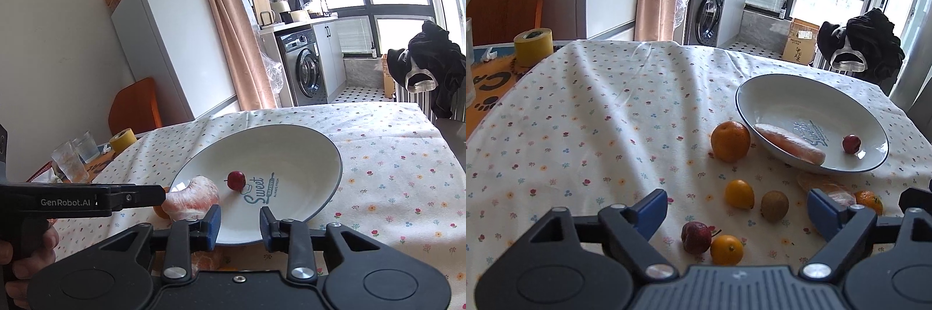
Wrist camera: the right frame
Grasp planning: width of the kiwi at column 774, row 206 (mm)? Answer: 25 mm
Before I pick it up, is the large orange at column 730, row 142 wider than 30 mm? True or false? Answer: true
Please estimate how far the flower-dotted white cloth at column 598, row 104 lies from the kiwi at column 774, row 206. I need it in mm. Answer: 234 mm
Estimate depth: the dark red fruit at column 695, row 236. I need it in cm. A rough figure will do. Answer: 18 cm
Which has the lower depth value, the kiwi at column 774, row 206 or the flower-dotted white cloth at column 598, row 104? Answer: the kiwi
